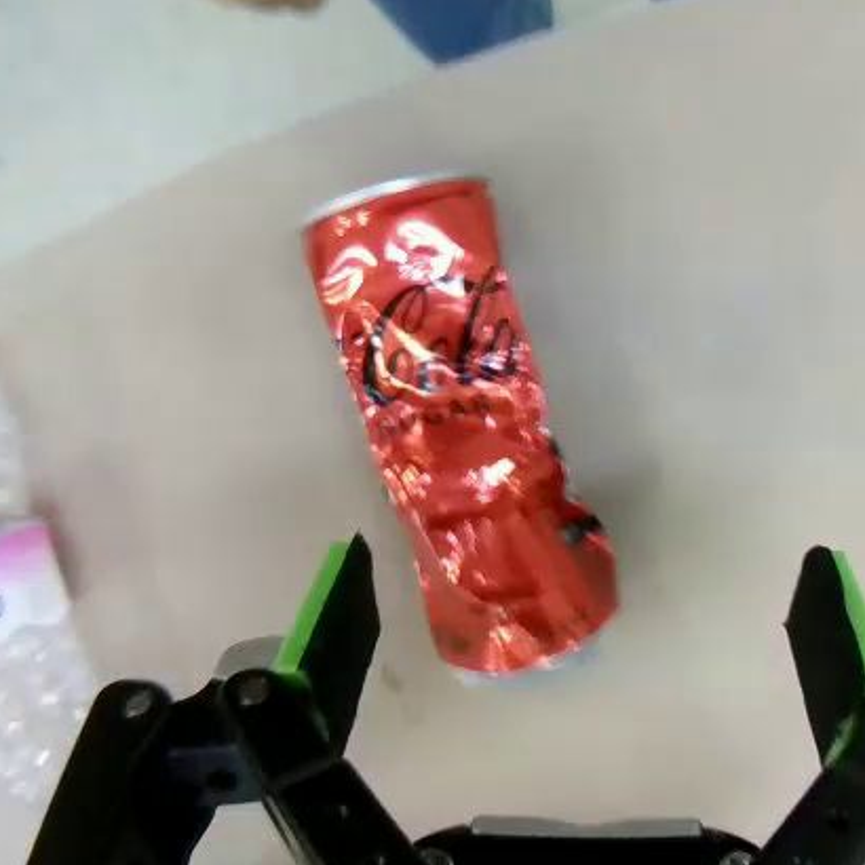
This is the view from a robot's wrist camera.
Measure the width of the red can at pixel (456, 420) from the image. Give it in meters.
0.044
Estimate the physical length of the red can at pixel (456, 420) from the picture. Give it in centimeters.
12.0
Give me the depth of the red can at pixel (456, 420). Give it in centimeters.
17.9
